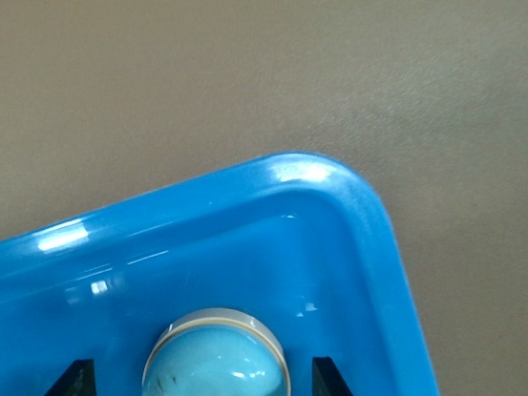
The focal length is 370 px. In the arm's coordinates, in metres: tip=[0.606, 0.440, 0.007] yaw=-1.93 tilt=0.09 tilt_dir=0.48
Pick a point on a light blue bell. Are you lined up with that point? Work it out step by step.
Light blue bell: at (217, 382)
Spot straight below the gripper: (203, 364)
Gap right in the image ≈ 0.009 m
Gap up in the image ≈ 0.007 m (measured in the arm's xy plane; from this camera angle, the point appears below the landing spot)
Image right, in the arm's axes = (cos(yaw), sin(yaw)) = (cos(-1.93), sin(-1.93)) = (-0.352, -0.936)
Image up, in the arm's axes = (-sin(yaw), cos(yaw)) = (0.936, -0.352)
Move = gap right × image right + gap up × image up = 0.009 × (-0.352, -0.936) + 0.007 × (0.936, -0.352) = (0.003, -0.011) m
Goal = tip + move = (0.606, 0.440) + (0.003, -0.011) = (0.609, 0.429) m
Length of the move = √(0.003² + (-0.011)²) = 0.011 m
Lined up (within 0.02 m)? 0.011 < 0.02, so yes
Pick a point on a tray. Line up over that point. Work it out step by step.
Tray: at (206, 238)
Spot straight below the gripper: (203, 364)
Gap right in the image ≈ 0.002 m
Gap up in the image ≈ 0.056 m
Image right, in the arm's axes = (cos(yaw), sin(yaw)) = (cos(-1.93), sin(-1.93)) = (-0.352, -0.936)
Image up, in the arm's axes = (-sin(yaw), cos(yaw)) = (0.936, -0.352)
Move = gap right × image right + gap up × image up = 0.002 × (-0.352, -0.936) + 0.056 × (0.936, -0.352) = (0.052, -0.022) m
Goal = tip + move = (0.606, 0.440) + (0.052, -0.022) = (0.658, 0.418) m
Length of the move = √(0.052² + (-0.022)²) = 0.056 m
Lined up already (within 0.02 m)? 0.056 ≥ 0.02, so no
